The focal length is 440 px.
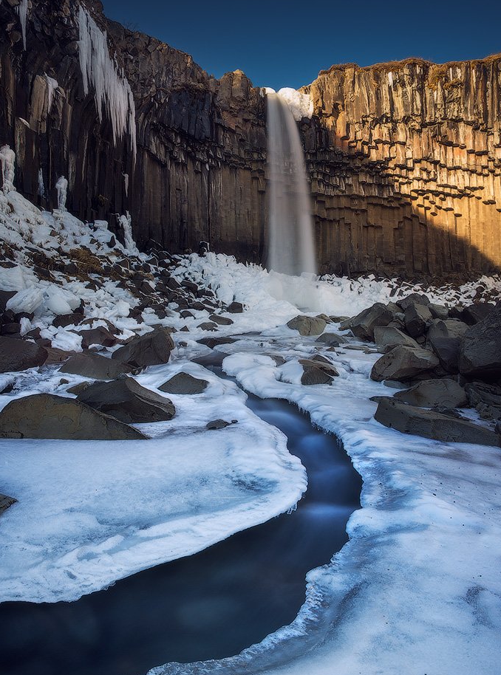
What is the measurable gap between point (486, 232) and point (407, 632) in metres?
27.2

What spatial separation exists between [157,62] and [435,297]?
1735 cm

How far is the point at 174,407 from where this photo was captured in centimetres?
535

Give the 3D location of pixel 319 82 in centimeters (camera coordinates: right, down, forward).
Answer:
(360, -1332, 2283)

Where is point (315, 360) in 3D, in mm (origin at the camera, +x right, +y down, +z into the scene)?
(1202, 421, 8128)

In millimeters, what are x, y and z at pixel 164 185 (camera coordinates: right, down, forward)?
(-3873, -6818, 19604)

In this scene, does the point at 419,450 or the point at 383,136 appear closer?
the point at 419,450

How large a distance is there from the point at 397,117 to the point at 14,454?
2505 cm

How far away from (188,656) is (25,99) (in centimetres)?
1561

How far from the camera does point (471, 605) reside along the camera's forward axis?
80.6 inches

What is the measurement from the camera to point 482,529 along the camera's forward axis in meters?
2.71

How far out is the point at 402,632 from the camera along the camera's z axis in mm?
1897

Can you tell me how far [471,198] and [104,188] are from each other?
19899mm

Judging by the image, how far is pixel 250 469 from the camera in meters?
3.74

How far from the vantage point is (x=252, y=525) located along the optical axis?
289cm

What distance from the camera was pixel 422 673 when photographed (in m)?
1.67

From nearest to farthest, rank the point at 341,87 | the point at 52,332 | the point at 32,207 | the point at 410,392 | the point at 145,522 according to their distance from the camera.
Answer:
the point at 145,522, the point at 410,392, the point at 52,332, the point at 32,207, the point at 341,87

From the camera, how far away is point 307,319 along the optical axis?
13.4m

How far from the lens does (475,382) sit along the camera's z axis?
5919 mm

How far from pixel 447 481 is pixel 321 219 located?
21428mm

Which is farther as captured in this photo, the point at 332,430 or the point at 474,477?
the point at 332,430

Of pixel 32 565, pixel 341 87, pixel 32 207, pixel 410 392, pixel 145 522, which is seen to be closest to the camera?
pixel 32 565

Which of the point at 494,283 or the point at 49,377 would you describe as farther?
the point at 494,283
